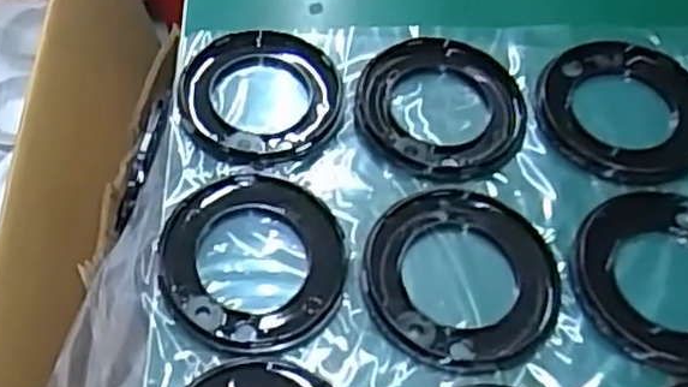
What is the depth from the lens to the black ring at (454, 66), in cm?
38.2
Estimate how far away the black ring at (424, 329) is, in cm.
33.3
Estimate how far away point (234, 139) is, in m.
0.38
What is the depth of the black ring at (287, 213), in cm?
33.8
